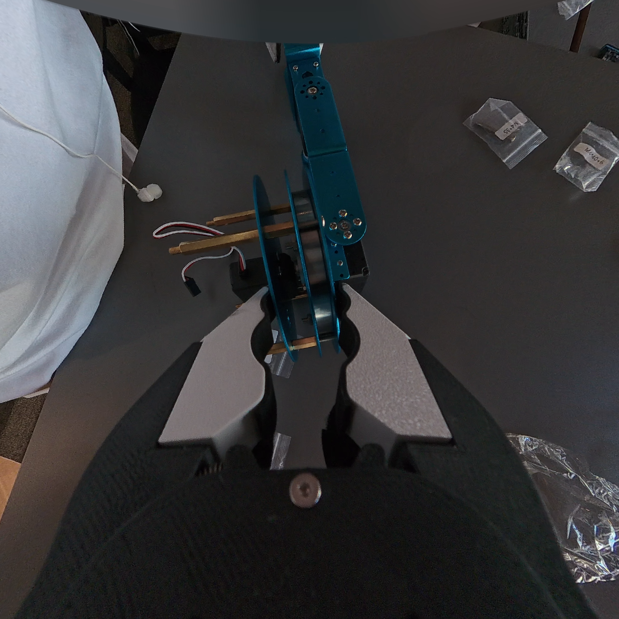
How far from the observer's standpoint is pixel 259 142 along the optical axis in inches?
9.68

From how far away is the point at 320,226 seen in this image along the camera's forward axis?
131 millimetres

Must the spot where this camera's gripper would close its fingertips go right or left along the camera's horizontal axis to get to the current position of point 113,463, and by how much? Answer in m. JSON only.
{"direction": "left", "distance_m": 0.042}

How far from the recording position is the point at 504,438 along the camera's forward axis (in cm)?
6.3

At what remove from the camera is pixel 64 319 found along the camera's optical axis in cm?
21.5

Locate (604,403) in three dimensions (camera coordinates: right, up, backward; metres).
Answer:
(0.252, -0.080, -0.222)

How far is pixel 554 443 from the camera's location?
221 mm

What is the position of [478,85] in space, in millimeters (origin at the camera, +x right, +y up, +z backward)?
(158, 210, -243)

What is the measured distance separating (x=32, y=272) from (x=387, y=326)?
0.783ft

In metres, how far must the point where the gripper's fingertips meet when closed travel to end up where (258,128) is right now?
0.190

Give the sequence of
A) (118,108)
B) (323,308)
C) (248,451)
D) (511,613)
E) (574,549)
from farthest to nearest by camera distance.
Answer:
(118,108), (574,549), (323,308), (248,451), (511,613)

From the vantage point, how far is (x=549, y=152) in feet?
0.780

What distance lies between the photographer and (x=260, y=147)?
0.246 meters

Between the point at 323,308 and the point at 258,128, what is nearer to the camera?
the point at 323,308

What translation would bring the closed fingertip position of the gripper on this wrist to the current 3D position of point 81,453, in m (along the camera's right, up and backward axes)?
(-0.201, -0.141, -0.077)

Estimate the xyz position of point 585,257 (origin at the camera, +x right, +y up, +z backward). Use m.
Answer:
(0.245, 0.046, -0.230)

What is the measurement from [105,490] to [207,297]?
7.75 inches

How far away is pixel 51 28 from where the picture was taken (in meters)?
0.175

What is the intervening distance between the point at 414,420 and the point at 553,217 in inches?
10.94

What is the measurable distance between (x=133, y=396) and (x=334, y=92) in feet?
1.111

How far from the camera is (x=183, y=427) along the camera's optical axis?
66mm

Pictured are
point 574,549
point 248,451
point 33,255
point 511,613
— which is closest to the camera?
point 511,613

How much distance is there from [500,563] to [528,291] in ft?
0.841

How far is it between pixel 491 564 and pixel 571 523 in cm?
28.4

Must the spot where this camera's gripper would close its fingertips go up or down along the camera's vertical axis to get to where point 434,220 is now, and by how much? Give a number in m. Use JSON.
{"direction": "up", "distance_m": 0.068}

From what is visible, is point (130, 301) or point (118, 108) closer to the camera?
point (130, 301)
